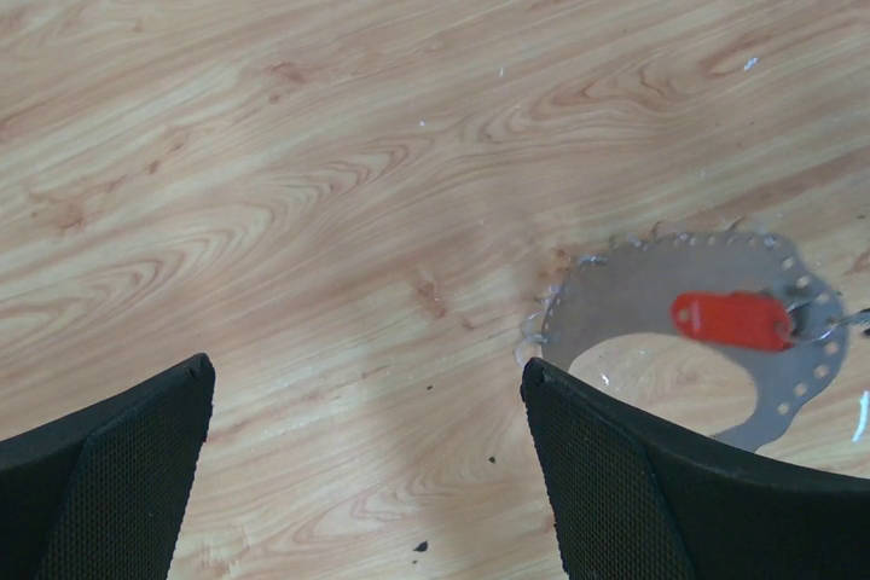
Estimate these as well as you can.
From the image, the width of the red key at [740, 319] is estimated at 1.3 inches.
